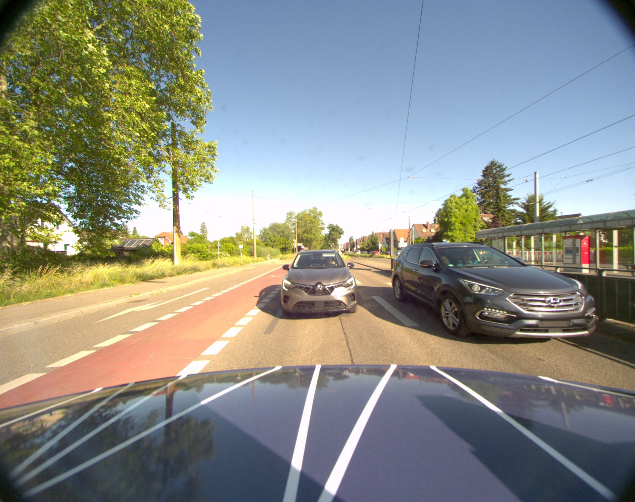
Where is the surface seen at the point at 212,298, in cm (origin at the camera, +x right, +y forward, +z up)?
(-398, 837, -170)

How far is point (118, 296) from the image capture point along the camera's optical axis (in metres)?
8.55

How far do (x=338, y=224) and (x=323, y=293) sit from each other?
199 feet

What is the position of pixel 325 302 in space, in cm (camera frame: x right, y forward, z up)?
(15, 459, -101)

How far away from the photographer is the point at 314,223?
3139 inches

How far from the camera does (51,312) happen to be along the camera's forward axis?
645 cm

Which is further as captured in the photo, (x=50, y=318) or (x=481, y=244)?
(x=481, y=244)

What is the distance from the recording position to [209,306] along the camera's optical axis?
23.5 feet

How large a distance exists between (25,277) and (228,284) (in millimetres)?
7970

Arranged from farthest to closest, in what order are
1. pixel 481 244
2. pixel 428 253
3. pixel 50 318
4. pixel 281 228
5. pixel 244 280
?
pixel 281 228 > pixel 481 244 > pixel 244 280 > pixel 50 318 > pixel 428 253

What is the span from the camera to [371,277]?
13101 millimetres

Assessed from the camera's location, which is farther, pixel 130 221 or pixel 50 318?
pixel 130 221

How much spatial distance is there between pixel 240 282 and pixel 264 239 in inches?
2199

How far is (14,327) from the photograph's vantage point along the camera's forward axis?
5237 millimetres

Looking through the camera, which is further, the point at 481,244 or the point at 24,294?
the point at 481,244

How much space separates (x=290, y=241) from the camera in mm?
64001

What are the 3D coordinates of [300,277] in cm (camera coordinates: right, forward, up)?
(-44, 536, -58)

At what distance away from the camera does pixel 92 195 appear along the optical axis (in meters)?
13.0

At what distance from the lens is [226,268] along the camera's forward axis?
2074cm

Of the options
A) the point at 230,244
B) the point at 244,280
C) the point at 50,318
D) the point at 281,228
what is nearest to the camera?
the point at 50,318

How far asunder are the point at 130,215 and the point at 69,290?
6449mm

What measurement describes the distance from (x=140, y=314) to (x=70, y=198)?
40.5 ft

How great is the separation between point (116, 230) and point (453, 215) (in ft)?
148
